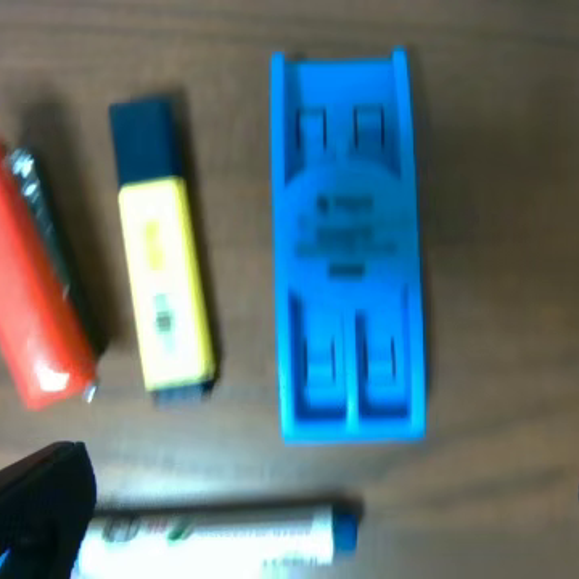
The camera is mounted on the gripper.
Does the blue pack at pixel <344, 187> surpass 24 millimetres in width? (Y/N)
Y

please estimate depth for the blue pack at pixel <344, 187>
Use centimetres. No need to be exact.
18 centimetres

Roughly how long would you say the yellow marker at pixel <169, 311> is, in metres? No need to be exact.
0.11 metres

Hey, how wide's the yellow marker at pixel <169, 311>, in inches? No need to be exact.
1 inch

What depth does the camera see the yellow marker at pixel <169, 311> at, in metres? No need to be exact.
0.19 metres

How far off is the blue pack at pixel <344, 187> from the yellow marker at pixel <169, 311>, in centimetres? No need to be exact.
8 centimetres

